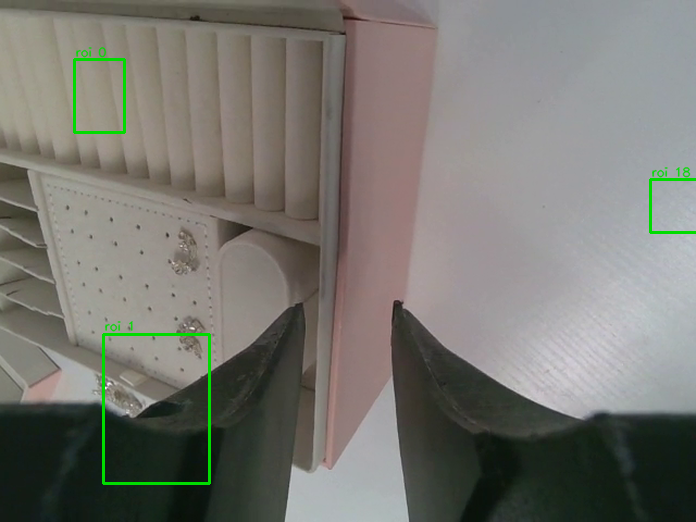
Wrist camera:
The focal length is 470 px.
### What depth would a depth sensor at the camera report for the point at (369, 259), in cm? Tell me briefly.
Close to 17.6 cm.

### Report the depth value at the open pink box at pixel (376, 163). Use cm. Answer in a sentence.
The depth is 16.0 cm.

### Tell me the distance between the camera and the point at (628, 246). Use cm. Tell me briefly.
Roughly 18.5 cm from the viewpoint.

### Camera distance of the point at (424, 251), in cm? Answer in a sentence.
The camera is 22.6 cm from the point at (424, 251).

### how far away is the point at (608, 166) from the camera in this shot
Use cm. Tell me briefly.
17.8 cm, roughly.

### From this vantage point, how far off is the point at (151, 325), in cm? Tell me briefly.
Roughly 21.6 cm from the viewpoint.

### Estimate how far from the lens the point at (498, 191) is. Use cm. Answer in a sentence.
The depth is 20.0 cm.

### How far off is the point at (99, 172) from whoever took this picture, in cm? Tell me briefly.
19.7 cm.

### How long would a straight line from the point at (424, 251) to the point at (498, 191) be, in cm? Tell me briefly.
Close to 4.5 cm.

